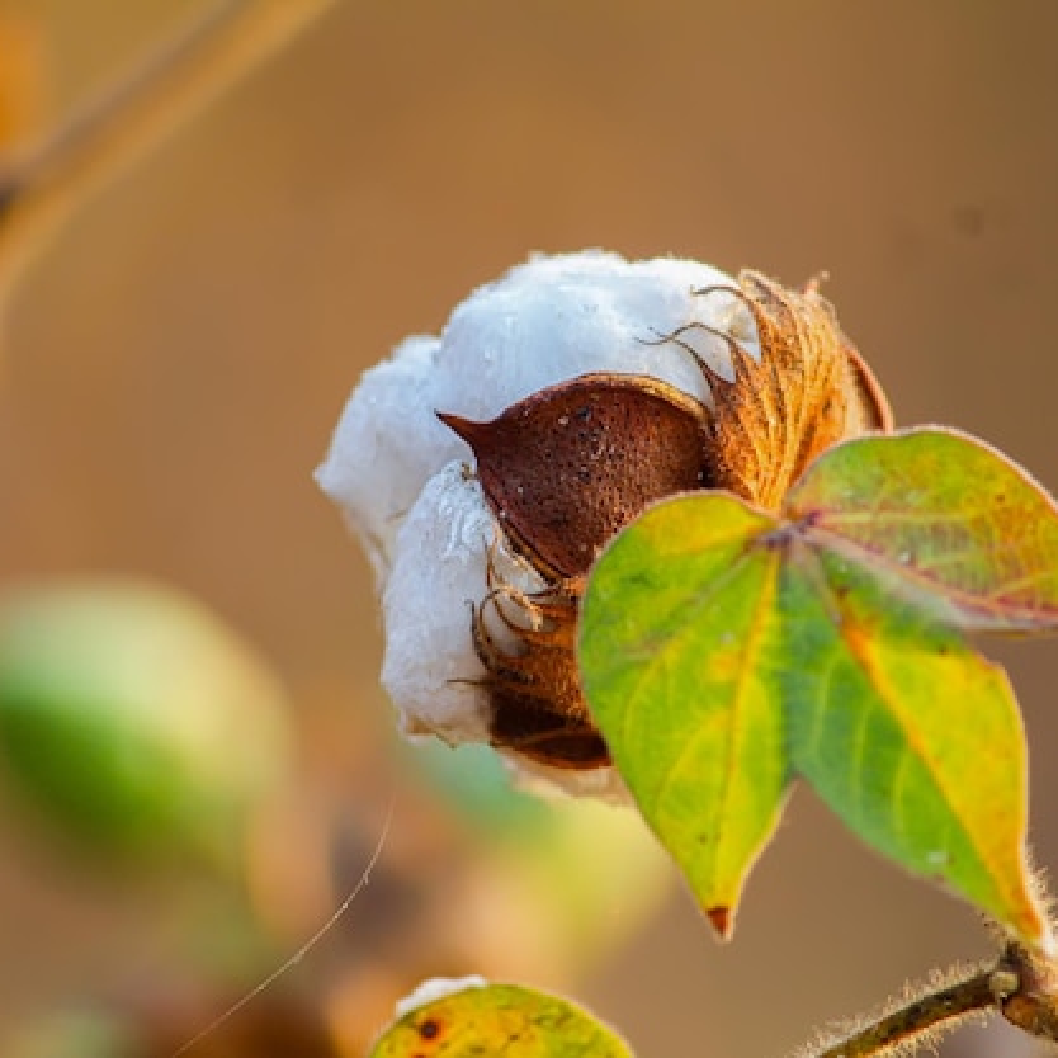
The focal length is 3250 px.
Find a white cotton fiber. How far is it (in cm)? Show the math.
Position in the image: (437, 475)
Edges: (381, 678), (610, 257)
Span in pixels = √((610 - 381)² + (678 - 257)²) = 479 px
Physical span ≈ 4.0 cm
Depth = focal length · physical span / span in pixels = 3250 · 4.0 / 479 = 27.1 cm
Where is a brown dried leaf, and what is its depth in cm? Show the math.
Position in the image: (787, 394)
Edges: (759, 506), (813, 285)
Span in pixels = √((813 - 759)² + (506 - 285)²) = 228 px
Physical span ≈ 1.9 cm
Depth = focal length · physical span / span in pixels = 3250 · 1.9 / 228 = 27.1 cm
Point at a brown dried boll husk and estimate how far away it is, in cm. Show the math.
Position in the image: (638, 465)
Edges: (480, 658), (825, 303)
Span in pixels = √((825 - 480)² + (658 - 303)²) = 495 px
Physical span ≈ 4.1 cm
Depth = focal length · physical span / span in pixels = 3250 · 4.1 / 495 = 26.9 cm
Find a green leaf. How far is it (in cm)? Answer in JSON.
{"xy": [843, 658], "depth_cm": 25.0}
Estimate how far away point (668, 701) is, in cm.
24.7
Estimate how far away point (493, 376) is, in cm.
27.0
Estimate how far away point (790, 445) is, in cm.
27.5
